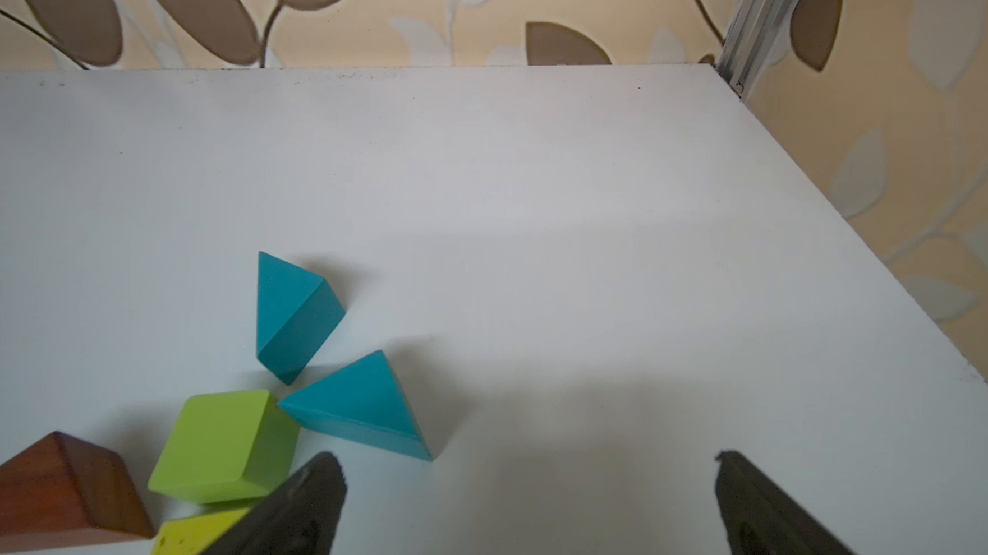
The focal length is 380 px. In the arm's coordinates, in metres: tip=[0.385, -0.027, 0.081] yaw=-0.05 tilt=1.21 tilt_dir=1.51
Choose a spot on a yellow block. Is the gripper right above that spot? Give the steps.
Yellow block: pixel (184, 538)
Where the gripper would land: (517, 533)
Error right in the picture ≈ -0.118 m
Error up in the picture ≈ -0.006 m
Picture right, in the arm's axes = (cos(yaw), sin(yaw)) = (cos(-0.05), sin(-0.05)) = (0.999, -0.050)
Picture up, in the arm's axes = (-sin(yaw), cos(yaw)) = (0.050, 0.999)
Move = error right × picture right + error up × picture up = -0.118 × (0.999, -0.050) + (-0.006) × (0.050, 0.999) = (-0.118, 0.000) m
New position = tip + move = (0.385, -0.027) + (-0.118, 0.000) = (0.267, -0.027) m
Distance to move = √((-0.118)² + 0.000²) = 0.118 m
Lined up (within 0.02 m)? 0.118 ≥ 0.02, so no
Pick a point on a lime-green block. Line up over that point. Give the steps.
Lime-green block: pixel (229, 452)
Where the gripper would land: (517, 533)
Error right in the picture ≈ -0.106 m
Error up in the picture ≈ 0.017 m
Picture right, in the arm's axes = (cos(yaw), sin(yaw)) = (cos(-0.05), sin(-0.05)) = (0.999, -0.050)
Picture up, in the arm's axes = (-sin(yaw), cos(yaw)) = (0.050, 0.999)
Move = error right × picture right + error up × picture up = -0.106 × (0.999, -0.050) + 0.017 × (0.050, 0.999) = (-0.105, 0.022) m
New position = tip + move = (0.385, -0.027) + (-0.105, 0.022) = (0.280, -0.005) m
Distance to move = √((-0.105)² + 0.022²) = 0.107 m
Lined up to begin with (within 0.02 m)? 0.107 ≥ 0.02, so no
